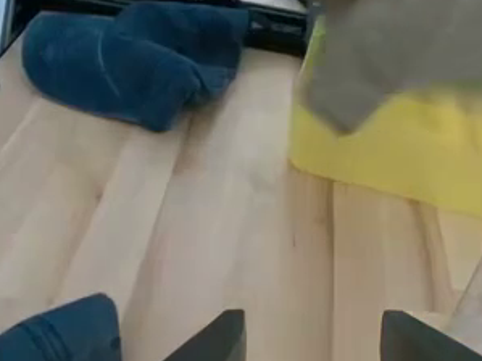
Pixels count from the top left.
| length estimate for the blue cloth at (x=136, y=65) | 20.1 cm |
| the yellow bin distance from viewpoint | 41.3 cm |
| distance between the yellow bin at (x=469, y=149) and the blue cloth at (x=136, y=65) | 29.0 cm |
